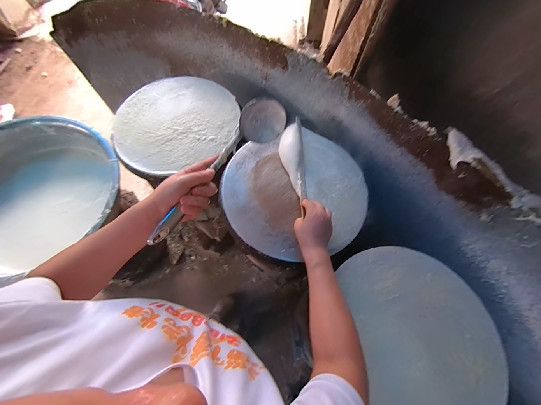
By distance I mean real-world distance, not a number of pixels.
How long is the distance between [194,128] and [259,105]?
313mm

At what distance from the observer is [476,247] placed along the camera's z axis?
0.573 metres

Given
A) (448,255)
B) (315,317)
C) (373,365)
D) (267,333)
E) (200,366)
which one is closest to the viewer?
(200,366)

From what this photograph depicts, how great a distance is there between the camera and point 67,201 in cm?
84.2

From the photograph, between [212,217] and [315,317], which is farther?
[212,217]

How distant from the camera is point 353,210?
22.66 inches

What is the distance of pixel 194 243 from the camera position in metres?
1.152

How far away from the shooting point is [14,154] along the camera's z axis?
0.876 metres

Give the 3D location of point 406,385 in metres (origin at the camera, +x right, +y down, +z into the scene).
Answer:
(0.263, 0.354, 0.439)

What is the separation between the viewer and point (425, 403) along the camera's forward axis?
43.0 cm

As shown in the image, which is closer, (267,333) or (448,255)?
(448,255)

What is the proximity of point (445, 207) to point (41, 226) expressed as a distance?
4.344ft

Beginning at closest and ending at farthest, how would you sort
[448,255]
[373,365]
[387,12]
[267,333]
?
[373,365], [387,12], [448,255], [267,333]

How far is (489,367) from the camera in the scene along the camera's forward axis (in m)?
0.451

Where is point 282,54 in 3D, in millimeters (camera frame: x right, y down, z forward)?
(36, -437, 671)

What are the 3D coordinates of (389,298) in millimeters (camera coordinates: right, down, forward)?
(263, 214, 504)

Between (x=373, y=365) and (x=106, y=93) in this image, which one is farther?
(x=106, y=93)

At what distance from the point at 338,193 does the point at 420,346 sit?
36.9cm

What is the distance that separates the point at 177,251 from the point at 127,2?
115.6cm

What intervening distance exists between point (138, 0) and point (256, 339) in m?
1.561

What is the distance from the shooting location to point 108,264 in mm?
344

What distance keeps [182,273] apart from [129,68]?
3.628 ft

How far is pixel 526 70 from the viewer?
0.673 meters
